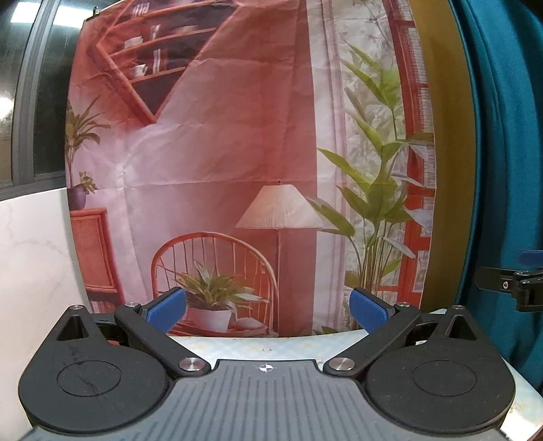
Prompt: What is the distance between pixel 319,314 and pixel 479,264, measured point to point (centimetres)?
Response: About 60.1 centimetres apart.

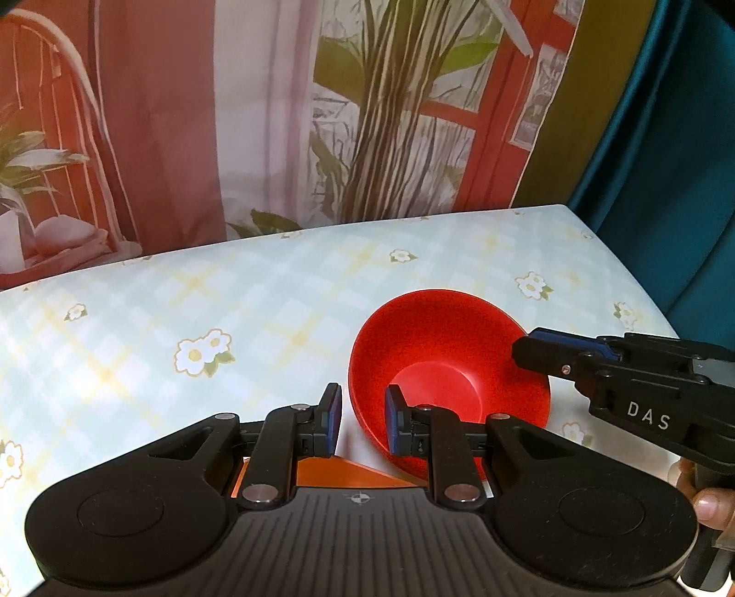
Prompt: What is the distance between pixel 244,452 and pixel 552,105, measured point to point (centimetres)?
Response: About 49.2 centimetres apart.

